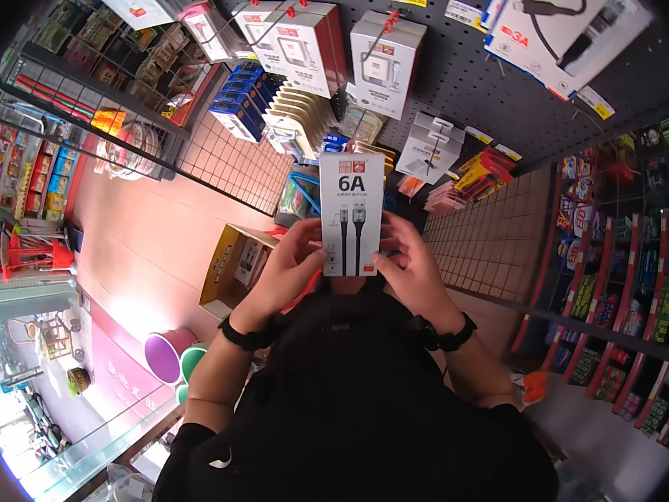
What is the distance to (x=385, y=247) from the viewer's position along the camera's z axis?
15.03 inches

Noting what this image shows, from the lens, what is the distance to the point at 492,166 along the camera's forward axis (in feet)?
1.441

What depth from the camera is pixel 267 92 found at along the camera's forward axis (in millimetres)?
532

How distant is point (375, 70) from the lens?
28.6 centimetres

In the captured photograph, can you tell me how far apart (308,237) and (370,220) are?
4.02 inches

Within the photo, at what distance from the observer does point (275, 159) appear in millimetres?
1075

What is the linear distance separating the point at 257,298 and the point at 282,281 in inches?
1.65

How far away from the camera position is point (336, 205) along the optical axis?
33.2 cm

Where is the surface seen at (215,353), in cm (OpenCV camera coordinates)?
(-17.8, 15.3, 33.2)

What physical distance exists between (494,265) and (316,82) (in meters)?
0.513

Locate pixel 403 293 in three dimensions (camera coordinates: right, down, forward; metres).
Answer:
(0.090, 0.056, 0.329)

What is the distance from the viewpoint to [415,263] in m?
0.328

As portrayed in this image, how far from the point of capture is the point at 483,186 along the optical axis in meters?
0.512

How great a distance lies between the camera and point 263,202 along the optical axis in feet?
3.826

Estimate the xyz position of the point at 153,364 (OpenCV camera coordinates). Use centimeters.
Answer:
(-111.5, 69.2, 116.9)
